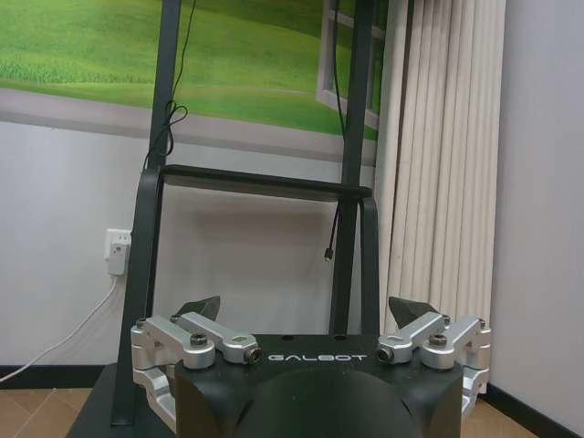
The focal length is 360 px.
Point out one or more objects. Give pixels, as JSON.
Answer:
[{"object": "black television stand", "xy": [256, 190]}]

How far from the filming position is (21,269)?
93.1 cm

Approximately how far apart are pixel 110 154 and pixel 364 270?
740mm

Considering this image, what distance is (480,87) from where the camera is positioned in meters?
1.053

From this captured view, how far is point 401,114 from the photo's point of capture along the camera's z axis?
1.027m

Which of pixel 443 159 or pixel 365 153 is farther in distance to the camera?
pixel 365 153

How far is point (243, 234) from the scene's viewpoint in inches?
41.55

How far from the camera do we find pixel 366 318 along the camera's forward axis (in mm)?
834

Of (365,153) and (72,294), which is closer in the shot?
(72,294)

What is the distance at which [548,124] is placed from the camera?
3.137 feet

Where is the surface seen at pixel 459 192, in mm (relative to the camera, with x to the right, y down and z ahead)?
(506, -85, 1041)

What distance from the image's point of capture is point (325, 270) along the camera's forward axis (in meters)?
1.115

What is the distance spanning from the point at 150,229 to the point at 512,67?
114.3 cm

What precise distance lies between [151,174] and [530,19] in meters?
1.150

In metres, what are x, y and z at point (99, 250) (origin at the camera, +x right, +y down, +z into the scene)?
(-0.509, 0.078, 0.970)

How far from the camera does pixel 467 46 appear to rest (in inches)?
41.12

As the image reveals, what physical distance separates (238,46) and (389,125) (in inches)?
19.45
